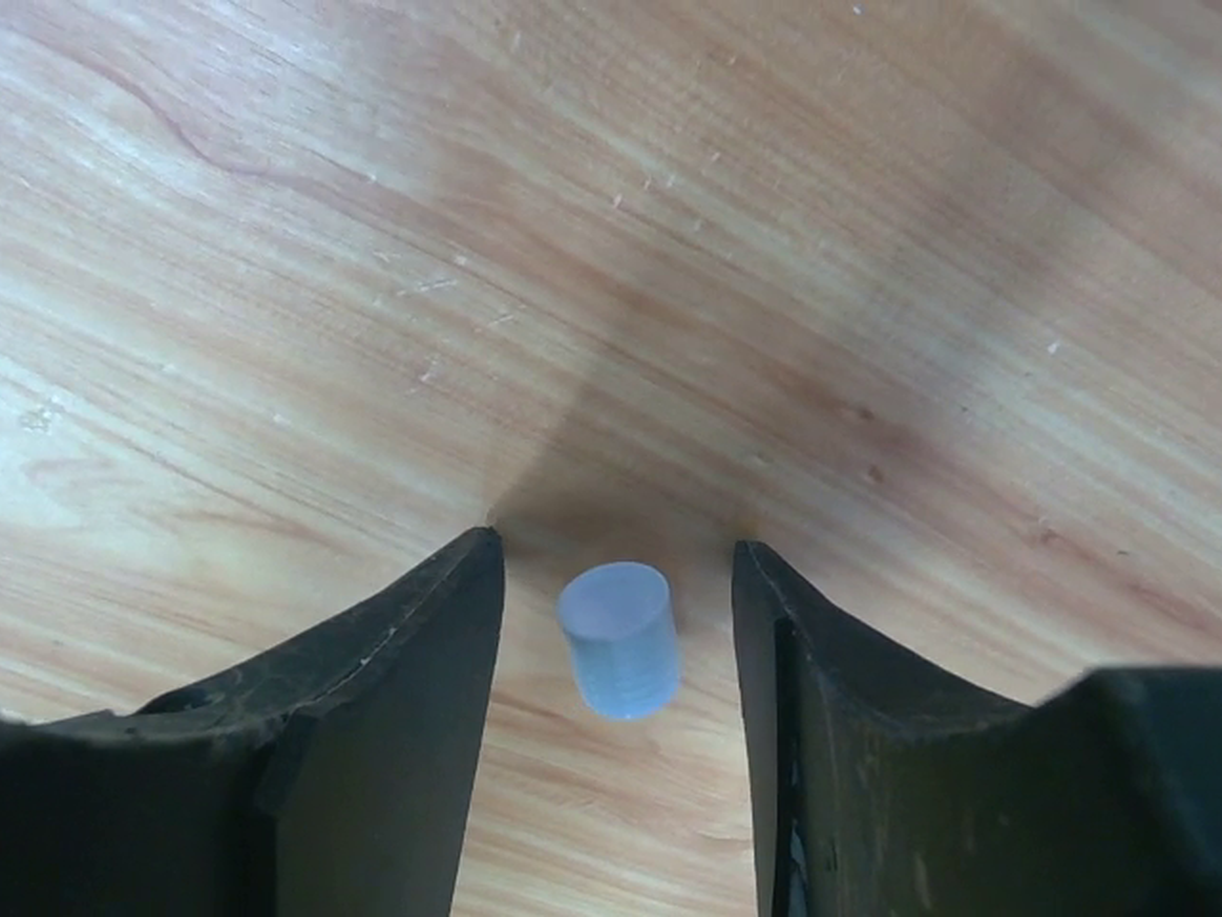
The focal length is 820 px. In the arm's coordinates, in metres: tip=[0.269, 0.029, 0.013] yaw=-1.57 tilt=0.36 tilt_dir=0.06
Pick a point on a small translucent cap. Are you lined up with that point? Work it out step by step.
Small translucent cap: at (619, 640)
Spot straight below the gripper: (615, 545)
Error right in the image ≈ 0.001 m
Error up in the image ≈ -0.017 m
Image right, in the arm's axes = (cos(yaw), sin(yaw)) = (cos(-1.57), sin(-1.57)) = (0.001, -1.000)
Image up, in the arm's axes = (-sin(yaw), cos(yaw)) = (1.000, 0.001)
Move = error right × image right + error up × image up = 0.001 × (0.001, -1.000) + (-0.017) × (1.000, 0.001) = (-0.017, -0.001) m
New position = tip + move = (0.269, 0.029) + (-0.017, -0.001) = (0.252, 0.028) m
Distance to move = √((-0.017)² + (-0.001)²) = 0.017 m
Lined up (within 0.02 m)? 0.017 < 0.02, so yes
